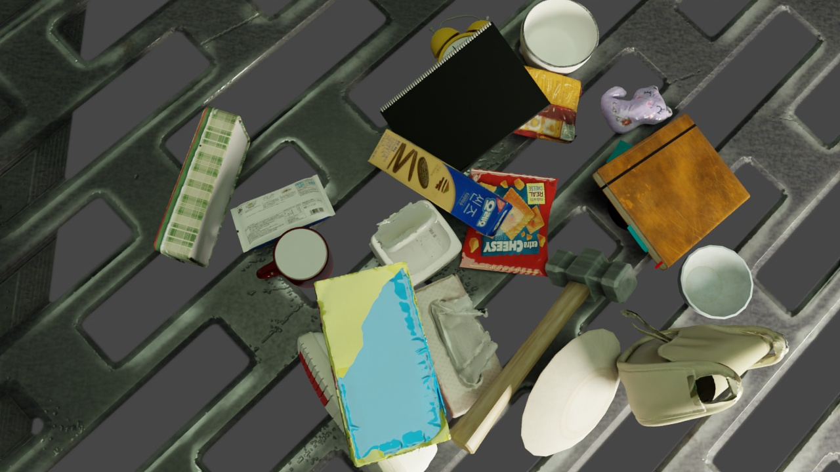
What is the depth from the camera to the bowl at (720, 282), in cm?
87.8
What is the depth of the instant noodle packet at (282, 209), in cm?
84.9
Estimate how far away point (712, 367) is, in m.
0.69
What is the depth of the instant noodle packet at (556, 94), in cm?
89.5
